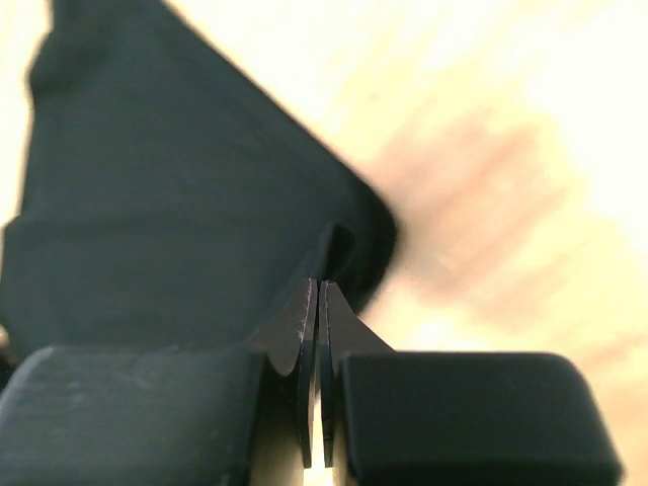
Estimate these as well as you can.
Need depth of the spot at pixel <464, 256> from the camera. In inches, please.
I'd estimate 7.7in.
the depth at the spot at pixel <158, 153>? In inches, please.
Close to 11.0in.
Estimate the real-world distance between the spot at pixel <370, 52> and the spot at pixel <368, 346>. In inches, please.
My estimate is 6.3in.
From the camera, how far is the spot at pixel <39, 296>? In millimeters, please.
I'd say 393mm.
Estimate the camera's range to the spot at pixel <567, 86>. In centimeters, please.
It's 16.0cm away.
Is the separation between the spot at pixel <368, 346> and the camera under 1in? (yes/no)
No.
